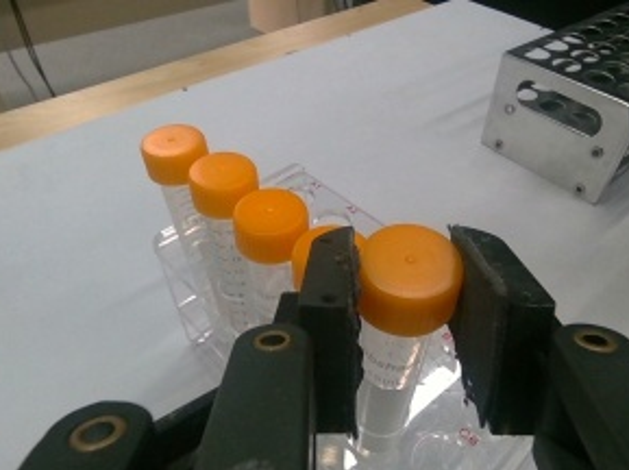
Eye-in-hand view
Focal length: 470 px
How wide is the orange cap located at column 173, row 146 where the fingers would close on it?
The true width of the orange cap located at column 173, row 146 is 0.8 inches.
Which has the larger distance to the camera, the orange cap located at column 173, row 146 or the perforated metal rack?
Between the orange cap located at column 173, row 146 and the perforated metal rack, the object deeper in the scene is the perforated metal rack.
From this vantage point, how far off is the orange-capped tube located at column 410, row 275?
Along the camera's viewing axis, the orange-capped tube located at column 410, row 275 is 3.8 inches out.
